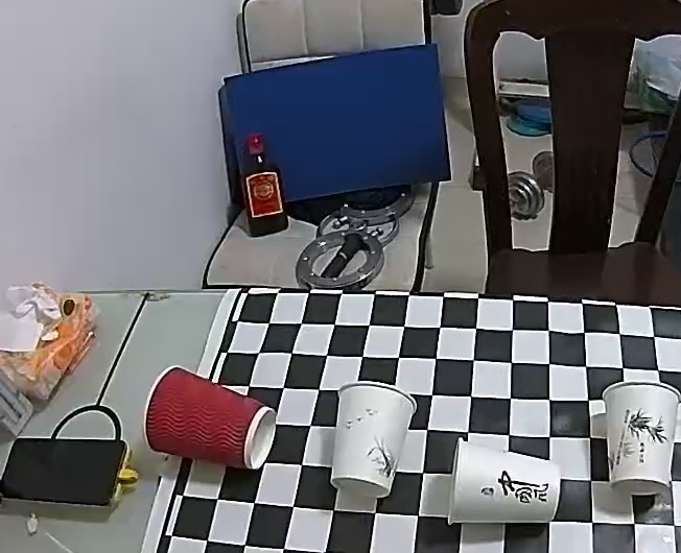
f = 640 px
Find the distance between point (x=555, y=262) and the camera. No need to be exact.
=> 45 inches.
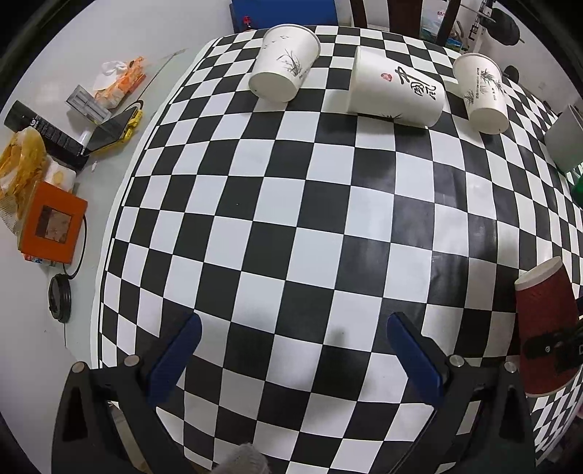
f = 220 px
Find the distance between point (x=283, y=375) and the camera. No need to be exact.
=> 6 inches.
